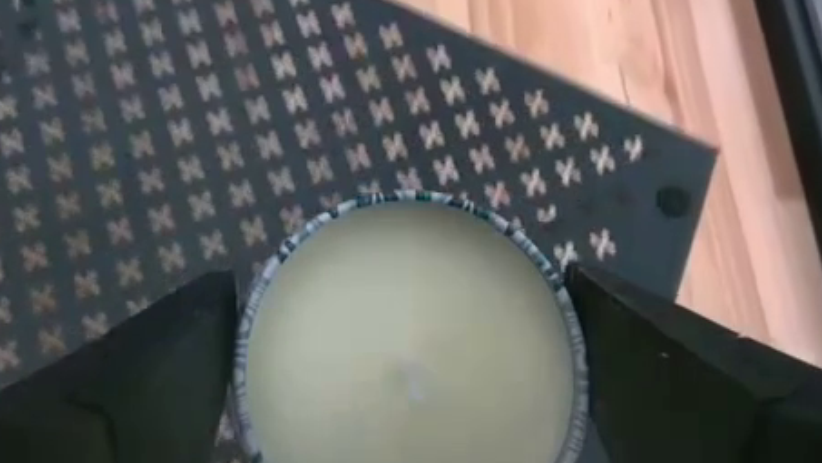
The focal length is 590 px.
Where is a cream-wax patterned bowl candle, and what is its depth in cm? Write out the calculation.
Location: (412, 374)
Endpoints: (236, 352), (583, 352)
Apparent size = 583 - 236 = 347 px
Actual size ~ 5.6 cm
Depth = focal length * actual size / apparent size = 590 * 5.6 / 347 = 9.5 cm
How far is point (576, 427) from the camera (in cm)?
9.2
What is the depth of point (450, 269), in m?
0.099
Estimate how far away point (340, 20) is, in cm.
18.0
